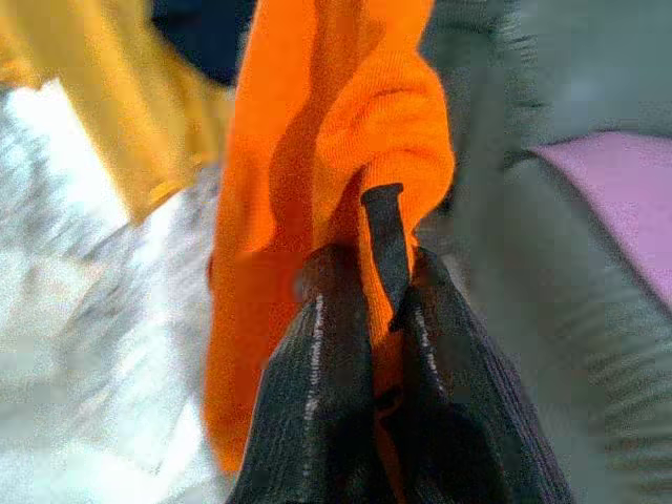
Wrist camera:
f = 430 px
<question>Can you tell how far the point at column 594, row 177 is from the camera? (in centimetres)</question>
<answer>54.2 centimetres</answer>
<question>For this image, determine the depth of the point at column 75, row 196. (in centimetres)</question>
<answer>109.8 centimetres</answer>
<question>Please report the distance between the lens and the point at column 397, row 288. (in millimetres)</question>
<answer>71 millimetres</answer>
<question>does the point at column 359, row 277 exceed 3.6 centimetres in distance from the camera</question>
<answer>yes</answer>
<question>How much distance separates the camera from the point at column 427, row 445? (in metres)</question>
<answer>0.061 metres</answer>
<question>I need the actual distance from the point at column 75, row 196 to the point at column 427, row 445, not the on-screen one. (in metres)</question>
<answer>1.256 metres</answer>
